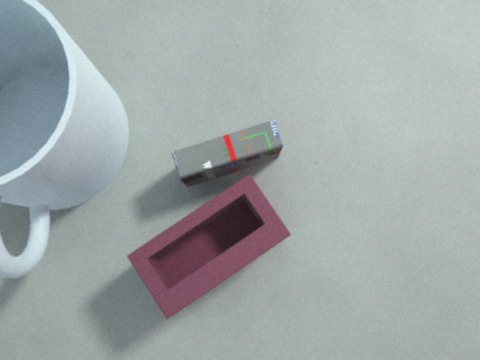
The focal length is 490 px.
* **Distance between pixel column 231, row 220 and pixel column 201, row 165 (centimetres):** 4
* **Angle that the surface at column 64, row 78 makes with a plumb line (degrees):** 90
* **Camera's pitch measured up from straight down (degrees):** 8
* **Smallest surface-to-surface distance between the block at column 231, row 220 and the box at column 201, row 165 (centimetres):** 1
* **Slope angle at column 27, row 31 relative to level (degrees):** 90
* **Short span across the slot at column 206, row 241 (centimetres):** 2
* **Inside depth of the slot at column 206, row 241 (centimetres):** 3
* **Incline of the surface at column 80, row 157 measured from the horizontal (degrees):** 90
